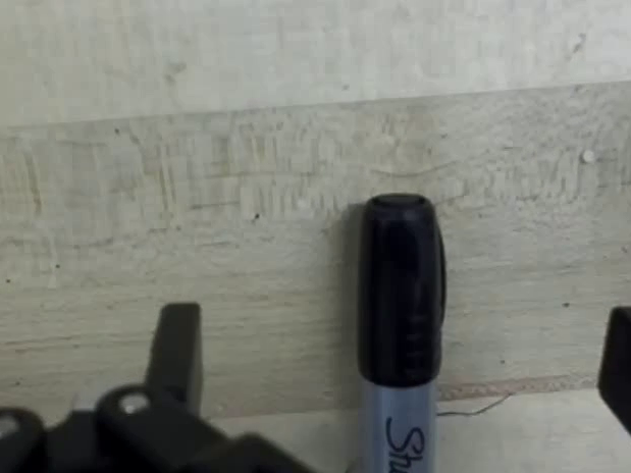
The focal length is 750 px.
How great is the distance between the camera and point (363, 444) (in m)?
0.22

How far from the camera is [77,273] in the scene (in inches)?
8.16

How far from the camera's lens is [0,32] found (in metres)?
0.19

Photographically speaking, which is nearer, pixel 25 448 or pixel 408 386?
pixel 25 448

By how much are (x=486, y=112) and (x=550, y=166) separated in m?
0.03

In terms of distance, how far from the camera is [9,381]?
0.704 ft

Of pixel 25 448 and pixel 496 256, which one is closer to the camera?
pixel 25 448

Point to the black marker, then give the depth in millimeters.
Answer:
(401,324), 199 millimeters

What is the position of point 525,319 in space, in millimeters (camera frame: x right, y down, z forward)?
(62, 25, 226)

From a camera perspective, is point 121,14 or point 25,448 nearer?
point 25,448

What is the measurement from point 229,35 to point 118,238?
0.06 meters

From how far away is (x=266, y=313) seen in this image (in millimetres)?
217

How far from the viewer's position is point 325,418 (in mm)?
230

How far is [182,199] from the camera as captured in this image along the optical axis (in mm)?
204

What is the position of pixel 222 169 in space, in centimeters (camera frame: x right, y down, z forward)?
(-2.5, -1.8, 20.3)

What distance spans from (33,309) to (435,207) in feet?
0.39

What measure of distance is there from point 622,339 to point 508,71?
0.265ft

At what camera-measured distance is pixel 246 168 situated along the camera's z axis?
8.02 inches
